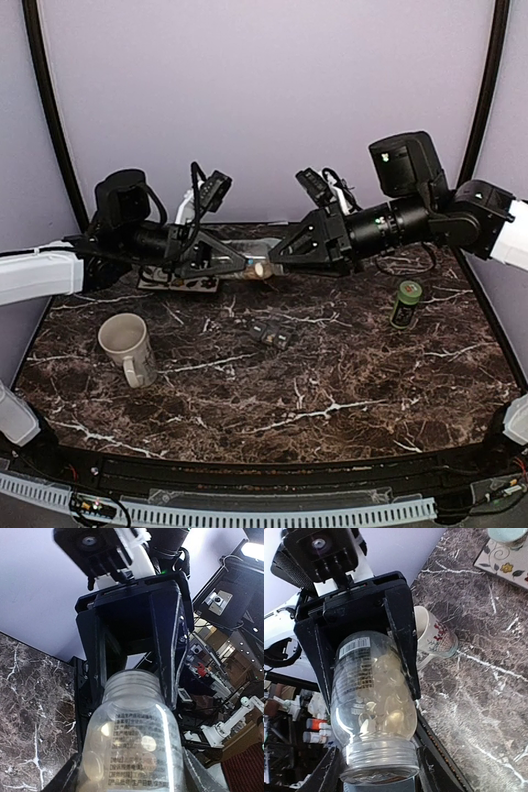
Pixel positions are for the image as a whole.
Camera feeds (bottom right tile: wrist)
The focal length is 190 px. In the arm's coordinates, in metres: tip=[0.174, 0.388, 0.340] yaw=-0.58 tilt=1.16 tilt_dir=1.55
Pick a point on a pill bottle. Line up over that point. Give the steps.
Pill bottle: pixel (373, 720)
Spot straight below the gripper: (512, 733)
Offset right in the image ≈ 0.012 m (measured in the arm's xy plane; from this camera angle, the point appears left of the landing spot)
Offset up in the image ≈ 0.018 m
Image right, in the arm's axes = (cos(yaw), sin(yaw)) = (cos(-0.58), sin(-0.58)) = (0.836, -0.548)
Image up, in the arm's axes = (-sin(yaw), cos(yaw)) = (0.548, 0.836)
Move = offset right · image right + offset up · image up = 0.012 · (0.836, -0.548) + 0.018 · (0.548, 0.836) = (0.020, 0.008) m
Goal = tip + move = (0.174, 0.388) + (0.020, 0.008) = (0.194, 0.396) m
Length of the move = √(0.020² + 0.008²) = 0.022 m
Lined up to begin with (within 0.02 m)? 0.022 ≥ 0.02, so no
